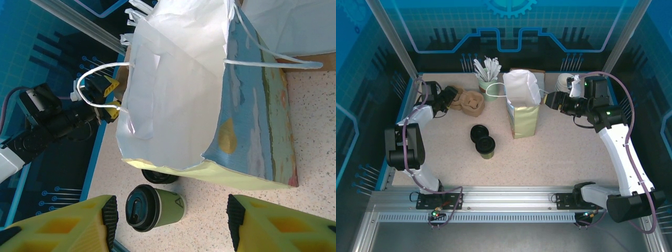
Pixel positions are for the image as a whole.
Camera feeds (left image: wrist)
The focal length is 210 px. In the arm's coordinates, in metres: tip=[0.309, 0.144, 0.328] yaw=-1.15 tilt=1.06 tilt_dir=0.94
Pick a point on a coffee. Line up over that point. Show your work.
Coffee: at (158, 207)
Going straight down, the gripper lands at: (310, 210)
Error right in the image ≈ -0.225 m
Error up in the image ≈ 0.010 m
Image right, in the arm's axes = (cos(yaw), sin(yaw)) = (cos(-1.15), sin(-1.15)) = (0.408, -0.913)
Image up, in the arm's axes = (-sin(yaw), cos(yaw)) = (0.913, 0.408)
Move = error right * image right + error up * image up = -0.225 * (0.408, -0.913) + 0.010 * (0.913, 0.408) = (-0.083, 0.210) m
Target = tip + move = (0.309, 0.144) + (-0.083, 0.210) = (0.226, 0.354) m
Length of the move = sqrt((-0.083)^2 + 0.210^2) = 0.226 m
Lined up to begin with (within 0.02 m)? 0.226 >= 0.02, so no
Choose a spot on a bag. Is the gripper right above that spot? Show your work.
Bag: at (252, 121)
Going straight down, the gripper lands at: (310, 210)
Error right in the image ≈ -0.002 m
Error up in the image ≈ 0.087 m
Image right, in the arm's axes = (cos(yaw), sin(yaw)) = (cos(-1.15), sin(-1.15)) = (0.408, -0.913)
Image up, in the arm's axes = (-sin(yaw), cos(yaw)) = (0.913, 0.408)
Move = error right * image right + error up * image up = -0.002 * (0.408, -0.913) + 0.087 * (0.913, 0.408) = (0.079, 0.037) m
Target = tip + move = (0.309, 0.144) + (0.079, 0.037) = (0.388, 0.181) m
Length of the move = sqrt(0.079^2 + 0.037^2) = 0.087 m
Lined up (within 0.02 m)? 0.087 >= 0.02, so no
